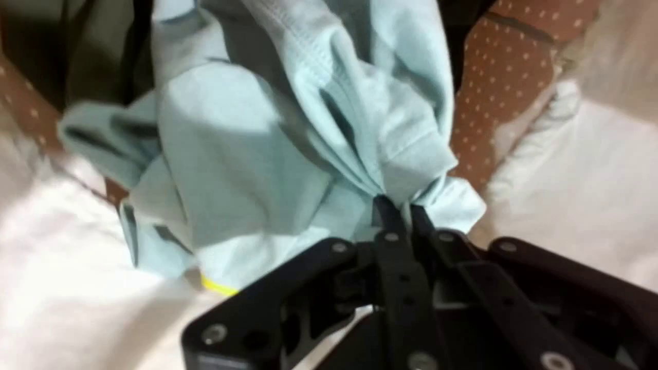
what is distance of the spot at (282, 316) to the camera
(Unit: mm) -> The camera is 94mm from the spot at (282, 316).
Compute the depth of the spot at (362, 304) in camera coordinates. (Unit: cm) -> That's 12.6cm.
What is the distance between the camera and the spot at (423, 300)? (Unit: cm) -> Around 9.0cm.
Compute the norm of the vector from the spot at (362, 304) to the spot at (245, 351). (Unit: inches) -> That's roughly 2.0in.
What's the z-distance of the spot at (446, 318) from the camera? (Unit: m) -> It's roughly 0.092m from the lens.
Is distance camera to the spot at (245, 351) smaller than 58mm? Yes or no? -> no
